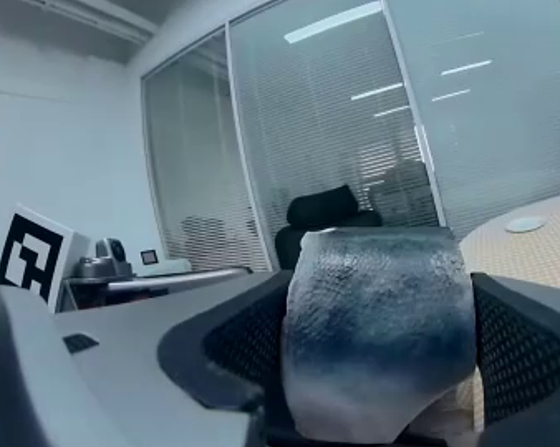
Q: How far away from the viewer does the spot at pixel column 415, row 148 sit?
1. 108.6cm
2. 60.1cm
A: 1
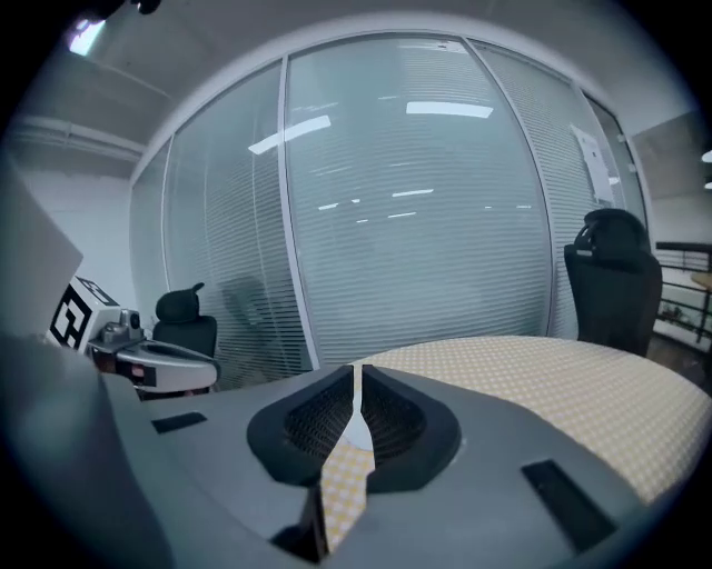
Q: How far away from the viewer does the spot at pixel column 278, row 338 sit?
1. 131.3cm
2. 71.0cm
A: 2
